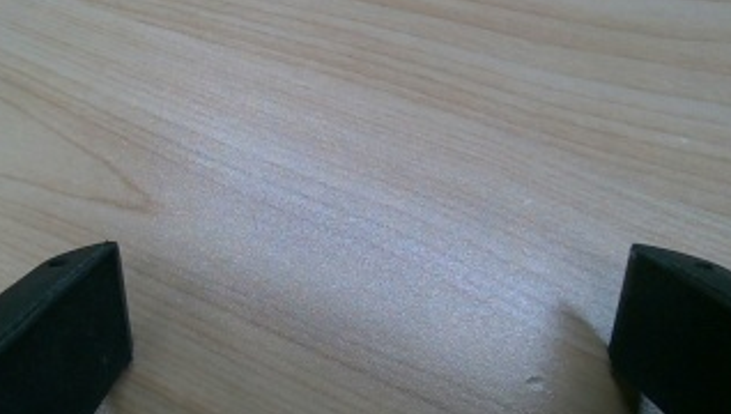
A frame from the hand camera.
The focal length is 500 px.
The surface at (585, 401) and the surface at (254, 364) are 6.8 cm apart.
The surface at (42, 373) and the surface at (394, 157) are 9.1 cm apart.
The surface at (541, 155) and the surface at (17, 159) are 13.4 cm apart.
